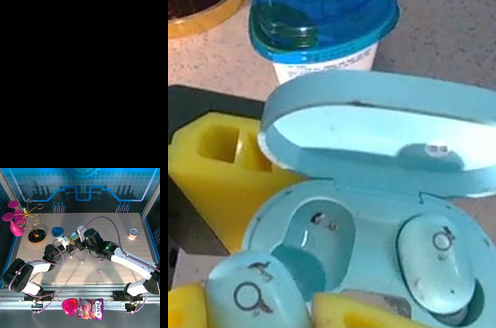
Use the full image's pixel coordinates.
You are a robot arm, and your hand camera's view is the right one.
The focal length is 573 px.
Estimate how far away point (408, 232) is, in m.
0.124
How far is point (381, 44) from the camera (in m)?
0.481
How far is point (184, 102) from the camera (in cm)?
14.9
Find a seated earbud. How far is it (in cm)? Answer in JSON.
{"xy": [430, 258], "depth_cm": 12.0}
